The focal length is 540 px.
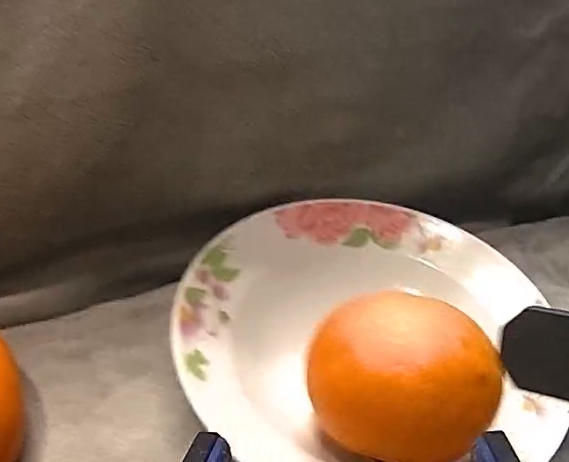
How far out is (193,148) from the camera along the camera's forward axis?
0.234 metres

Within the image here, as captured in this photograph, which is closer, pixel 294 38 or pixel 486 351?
pixel 486 351

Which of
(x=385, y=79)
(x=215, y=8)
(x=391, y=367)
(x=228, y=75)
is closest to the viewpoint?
(x=391, y=367)

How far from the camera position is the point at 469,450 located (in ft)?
0.532

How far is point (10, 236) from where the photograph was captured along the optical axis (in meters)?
0.221

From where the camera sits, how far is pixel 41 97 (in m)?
0.189

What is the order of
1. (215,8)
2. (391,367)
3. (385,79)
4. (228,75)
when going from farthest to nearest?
(385,79) → (228,75) → (215,8) → (391,367)

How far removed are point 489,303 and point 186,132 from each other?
0.552 ft

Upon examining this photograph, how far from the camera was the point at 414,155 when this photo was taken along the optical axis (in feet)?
0.962

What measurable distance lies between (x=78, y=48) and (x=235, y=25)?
6.2 centimetres

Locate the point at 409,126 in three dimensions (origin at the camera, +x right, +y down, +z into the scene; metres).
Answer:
(0.065, -0.057, 0.279)

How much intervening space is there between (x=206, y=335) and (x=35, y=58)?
0.428ft

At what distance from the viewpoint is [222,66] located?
0.702 feet

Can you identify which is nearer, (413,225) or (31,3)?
(31,3)

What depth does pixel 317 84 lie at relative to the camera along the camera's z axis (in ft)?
0.786

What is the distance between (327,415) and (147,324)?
0.379 ft

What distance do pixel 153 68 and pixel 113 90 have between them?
18 mm

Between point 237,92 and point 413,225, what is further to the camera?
point 413,225

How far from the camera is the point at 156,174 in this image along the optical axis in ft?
0.763

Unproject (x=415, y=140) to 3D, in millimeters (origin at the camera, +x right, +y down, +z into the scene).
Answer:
(70, -51, 287)

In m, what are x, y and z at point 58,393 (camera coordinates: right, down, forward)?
(-0.099, 0.066, 0.211)

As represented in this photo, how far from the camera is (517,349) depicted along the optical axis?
0.107m

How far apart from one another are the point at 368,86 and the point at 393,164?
5.7 centimetres
